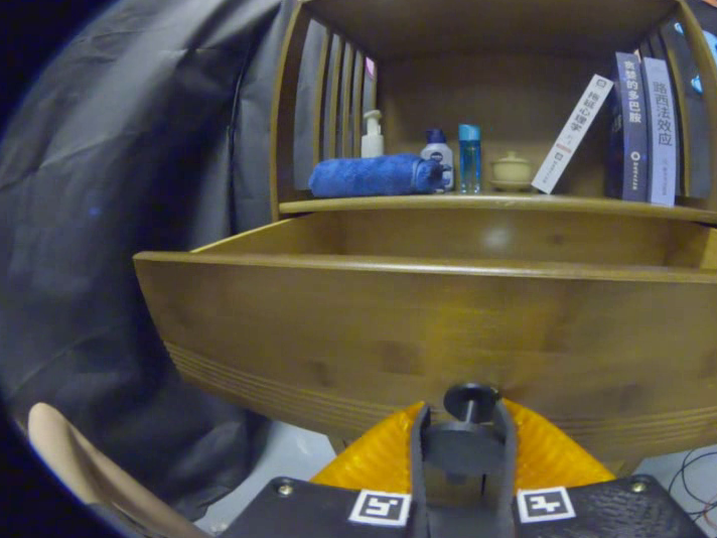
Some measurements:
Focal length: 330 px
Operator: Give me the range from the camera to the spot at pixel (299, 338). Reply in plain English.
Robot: It's about 17.6 cm away.
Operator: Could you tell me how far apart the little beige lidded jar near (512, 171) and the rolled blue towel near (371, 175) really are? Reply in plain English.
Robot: It's about 25.3 cm.
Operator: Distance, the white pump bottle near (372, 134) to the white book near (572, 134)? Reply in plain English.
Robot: They're about 35.3 cm apart.
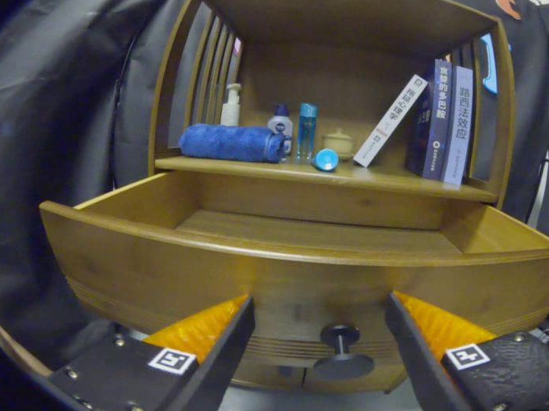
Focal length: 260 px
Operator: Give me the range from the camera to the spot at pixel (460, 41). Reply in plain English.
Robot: It's about 32.9 cm away.
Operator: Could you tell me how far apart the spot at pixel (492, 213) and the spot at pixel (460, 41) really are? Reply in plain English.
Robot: It's about 44.6 cm.
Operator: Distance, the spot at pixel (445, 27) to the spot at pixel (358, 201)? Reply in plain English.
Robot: They're about 46.4 cm apart.
